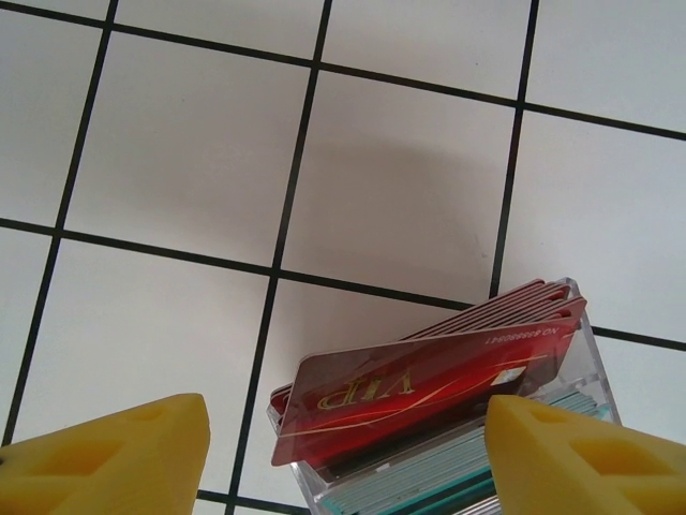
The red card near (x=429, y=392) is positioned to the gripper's right.
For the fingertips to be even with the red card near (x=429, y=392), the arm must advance two centimetres.
